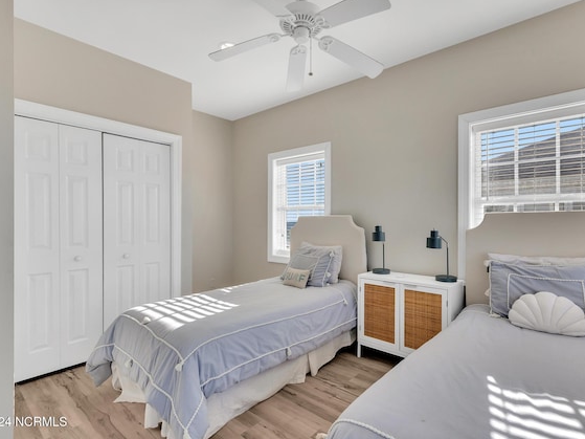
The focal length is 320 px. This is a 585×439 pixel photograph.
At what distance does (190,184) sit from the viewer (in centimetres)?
378

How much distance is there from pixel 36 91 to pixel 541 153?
13.2 ft

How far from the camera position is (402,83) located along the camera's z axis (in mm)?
3111

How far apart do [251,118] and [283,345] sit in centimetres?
344

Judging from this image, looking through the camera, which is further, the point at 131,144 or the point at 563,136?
the point at 131,144

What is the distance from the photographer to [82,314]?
295 cm

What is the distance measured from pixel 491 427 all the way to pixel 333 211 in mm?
2837

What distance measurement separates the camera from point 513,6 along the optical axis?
7.29 feet

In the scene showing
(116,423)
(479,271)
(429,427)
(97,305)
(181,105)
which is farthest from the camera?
(181,105)

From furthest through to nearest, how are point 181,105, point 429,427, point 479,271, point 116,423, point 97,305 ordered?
point 181,105 > point 97,305 > point 479,271 > point 116,423 > point 429,427

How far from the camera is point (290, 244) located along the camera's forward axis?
4.04m

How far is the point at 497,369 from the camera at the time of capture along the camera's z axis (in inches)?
53.5

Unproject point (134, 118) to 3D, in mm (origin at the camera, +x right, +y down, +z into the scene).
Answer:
(-1565, -1001, 3265)

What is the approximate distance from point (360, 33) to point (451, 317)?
240 centimetres

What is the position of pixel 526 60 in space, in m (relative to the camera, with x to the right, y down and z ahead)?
(1.82, -1.23, 2.39)

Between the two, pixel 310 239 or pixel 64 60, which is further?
pixel 310 239

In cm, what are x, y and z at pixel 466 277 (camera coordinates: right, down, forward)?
(143, 47, 257)

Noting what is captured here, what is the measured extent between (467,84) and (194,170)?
347 cm

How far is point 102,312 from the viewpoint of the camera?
3068 mm

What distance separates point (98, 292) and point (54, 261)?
46 cm

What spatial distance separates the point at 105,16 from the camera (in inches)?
99.2

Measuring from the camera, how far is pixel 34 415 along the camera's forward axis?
221 cm

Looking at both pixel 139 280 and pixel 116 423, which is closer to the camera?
pixel 116 423
